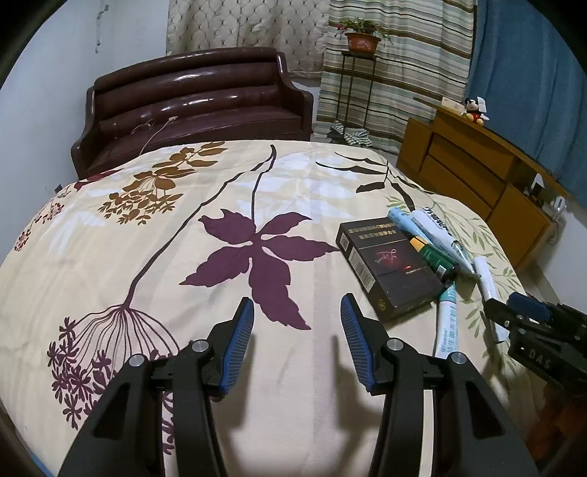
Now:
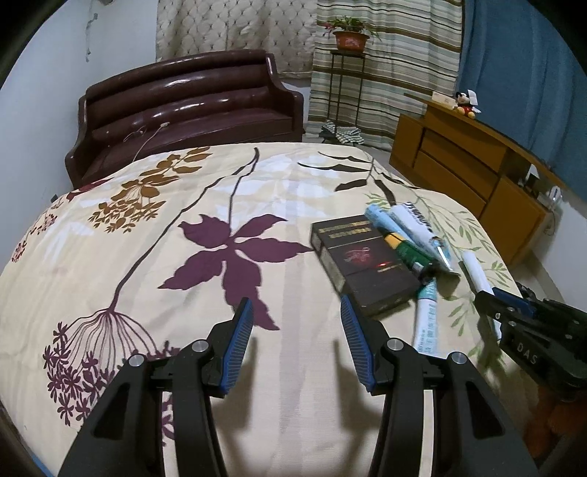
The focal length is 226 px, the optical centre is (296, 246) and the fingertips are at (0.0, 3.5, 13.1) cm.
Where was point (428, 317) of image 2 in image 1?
[449, 318]
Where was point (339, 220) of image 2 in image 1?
[366, 222]
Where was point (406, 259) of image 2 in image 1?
[430, 262]
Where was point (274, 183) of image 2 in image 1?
[296, 181]
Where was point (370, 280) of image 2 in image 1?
[399, 281]
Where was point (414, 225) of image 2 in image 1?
[435, 229]
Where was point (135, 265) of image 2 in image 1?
[152, 259]
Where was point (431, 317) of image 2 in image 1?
[452, 318]
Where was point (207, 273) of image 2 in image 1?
[232, 270]
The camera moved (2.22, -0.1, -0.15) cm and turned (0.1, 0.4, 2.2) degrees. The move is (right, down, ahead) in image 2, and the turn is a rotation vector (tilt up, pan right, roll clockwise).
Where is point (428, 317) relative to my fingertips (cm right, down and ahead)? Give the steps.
Same point in image 1: (449, 318)
Lens distortion: too large to triangulate
Estimated depth ≈ 14.3 cm
Right of the camera ≈ 9.9 cm
Down from the camera ≈ 5.3 cm
Offset = (right, down, depth) - fingertips = (9.9, 5.3, 14.3) - (0.0, 3.5, 13.1) = (9.9, 1.8, 1.2) cm
Between the fingers? no
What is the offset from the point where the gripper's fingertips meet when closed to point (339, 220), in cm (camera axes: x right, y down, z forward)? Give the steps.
Same point in image 1: (366, 222)
Lens distortion: too large to triangulate
Estimated depth ≈ 19.6 cm
Right of the camera = (x - centre x) * depth / focal length = (339 - 296) * 19.6 / 226 = 3.7 cm
Down from the camera = (y - centre y) * depth / focal length = (220 - 246) * 19.6 / 226 = -2.3 cm
Offset = (right, down, depth) - fingertips = (3.7, -2.3, 19.6) - (0.0, 3.5, 13.1) = (3.7, -5.8, 6.5) cm
Between the fingers? no
